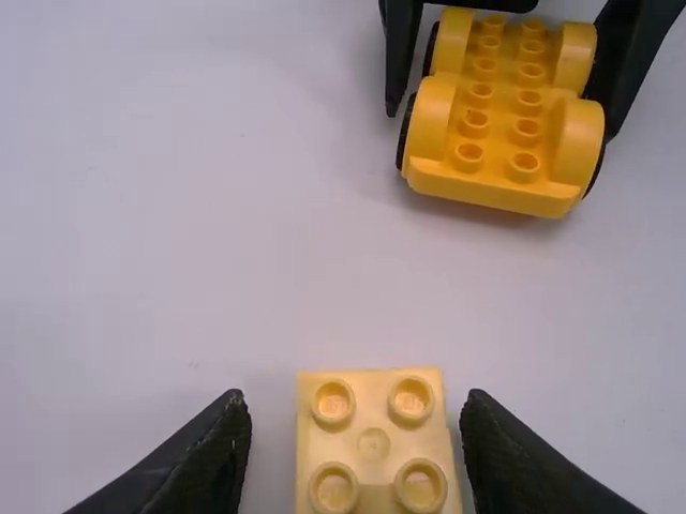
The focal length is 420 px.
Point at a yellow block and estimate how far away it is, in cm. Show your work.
Location: (375, 447)
Opposite edges: (297, 441), (450, 441)
Span in the image = 450 - 297 = 153 px
Physical span ≈ 3.0 cm
Distance = focal length * physical span / span in the image = 420 * 3.0 / 153 = 8.2 cm
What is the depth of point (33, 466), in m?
0.101
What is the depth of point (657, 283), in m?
0.129
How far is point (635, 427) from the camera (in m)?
0.106
